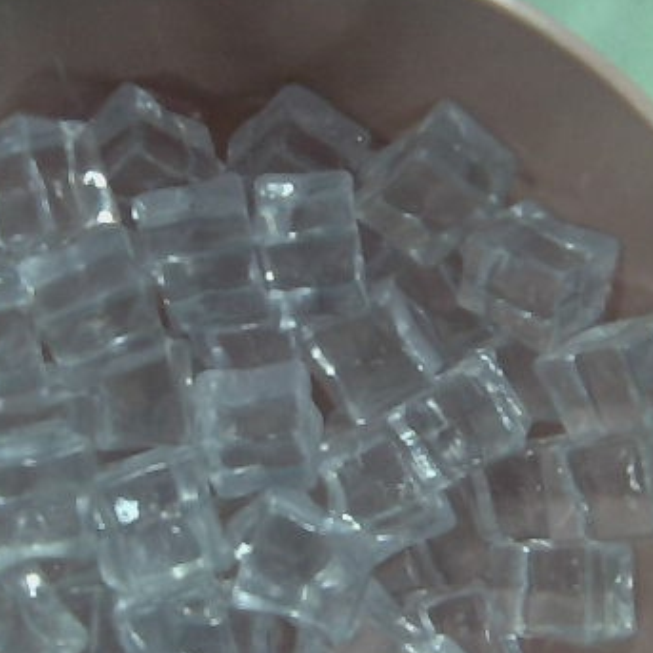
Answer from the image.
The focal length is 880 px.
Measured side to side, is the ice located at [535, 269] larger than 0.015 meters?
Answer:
yes
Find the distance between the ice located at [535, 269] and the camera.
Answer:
That's 180 millimeters.
